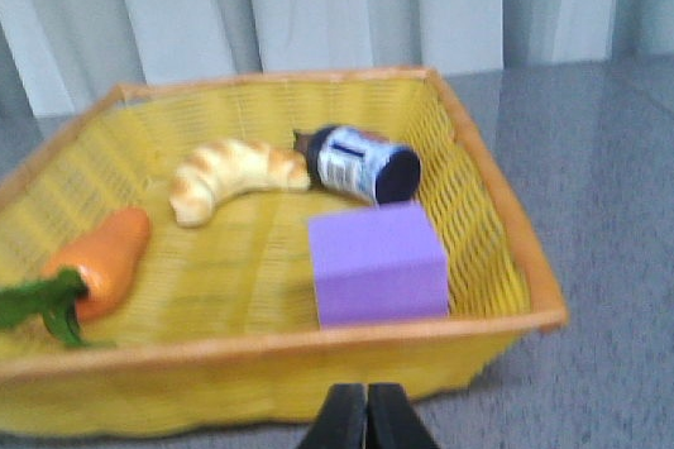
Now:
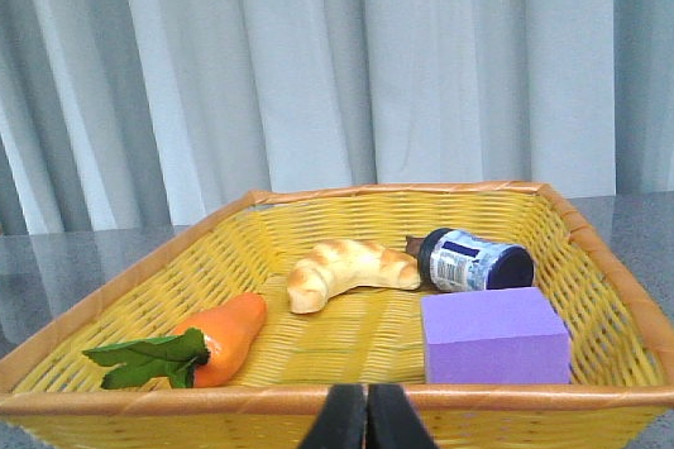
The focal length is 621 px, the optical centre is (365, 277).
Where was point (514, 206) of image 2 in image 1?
[402, 96]
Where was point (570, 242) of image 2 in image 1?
[455, 140]
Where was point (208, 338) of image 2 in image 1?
[85, 272]
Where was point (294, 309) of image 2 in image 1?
[179, 221]
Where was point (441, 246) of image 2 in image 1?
[329, 145]
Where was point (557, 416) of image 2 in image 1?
[433, 342]
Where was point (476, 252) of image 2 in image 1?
[363, 153]
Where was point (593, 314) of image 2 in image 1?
[472, 222]
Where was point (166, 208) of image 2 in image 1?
[23, 96]
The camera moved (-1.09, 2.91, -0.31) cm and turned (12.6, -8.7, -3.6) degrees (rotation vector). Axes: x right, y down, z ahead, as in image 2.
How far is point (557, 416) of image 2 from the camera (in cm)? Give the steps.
Same point in image 1: (433, 342)
Lens distortion: small
With the camera's turn undone = (433, 342) rotated by (-12.6, 8.7, 3.6) degrees = (528, 498)
Shift in y = 498 − 416 = 82 px
Pixels from centre = 498 − 277 = 221 px
Depth = (focal length × move down − pixels from centre × move ahead) / shift = (621 × 2.91 − 221 × (-0.31)) / 82 = (1807.11 − (-68.51)) / 82 = 1875.62 / 82 = 22.9 cm
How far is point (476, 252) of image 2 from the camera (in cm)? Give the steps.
Same point in image 1: (363, 153)
Lens distortion: small
With the camera's turn undone = (363, 153) rotated by (-12.6, 8.7, 3.6) degrees = (461, 294)
Shift in y = 294 − 252 = 42 px
Pixels from centre = 294 − 277 = 17 px
Depth = (focal length × move down − pixels from centre × move ahead) / shift = (621 × 2.91 − 17 × (-0.31)) / 42 = (1807.11 − (-5.27)) / 42 = 1812.38 / 42 = 43.2 cm
